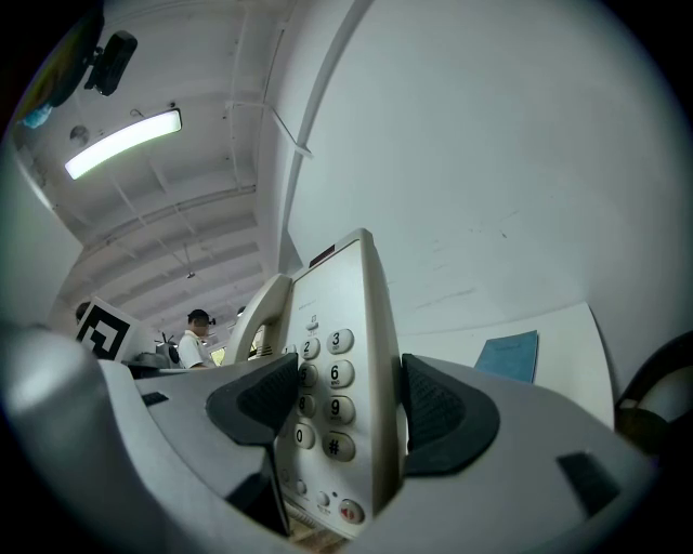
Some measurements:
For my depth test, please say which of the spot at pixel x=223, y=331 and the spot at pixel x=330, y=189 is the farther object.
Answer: spot at pixel x=223, y=331
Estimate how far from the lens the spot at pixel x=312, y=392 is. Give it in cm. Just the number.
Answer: 8.5
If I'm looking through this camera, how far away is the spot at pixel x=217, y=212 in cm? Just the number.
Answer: 251.8
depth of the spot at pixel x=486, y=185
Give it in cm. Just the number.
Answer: 33.2
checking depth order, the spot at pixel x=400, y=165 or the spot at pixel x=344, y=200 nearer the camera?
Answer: spot at pixel x=400, y=165
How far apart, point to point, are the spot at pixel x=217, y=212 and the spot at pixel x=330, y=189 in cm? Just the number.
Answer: 297.0
